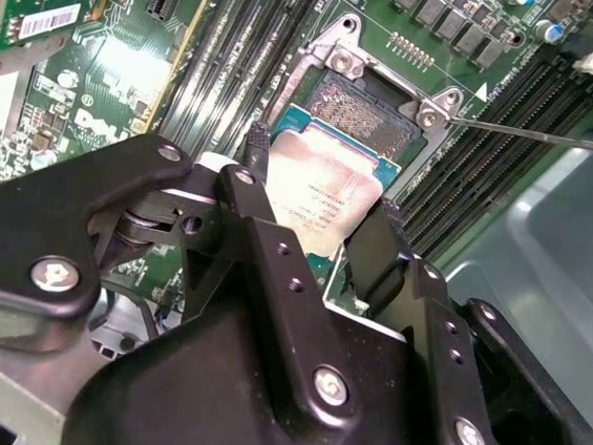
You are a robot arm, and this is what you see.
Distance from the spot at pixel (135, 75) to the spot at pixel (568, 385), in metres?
0.210 metres

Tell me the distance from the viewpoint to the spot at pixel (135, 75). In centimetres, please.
17.9 centimetres

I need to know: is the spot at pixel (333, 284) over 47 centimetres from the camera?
No

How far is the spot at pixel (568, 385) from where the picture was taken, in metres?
0.151 metres

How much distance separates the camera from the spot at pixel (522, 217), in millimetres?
207 millimetres

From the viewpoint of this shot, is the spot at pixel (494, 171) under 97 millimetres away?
No

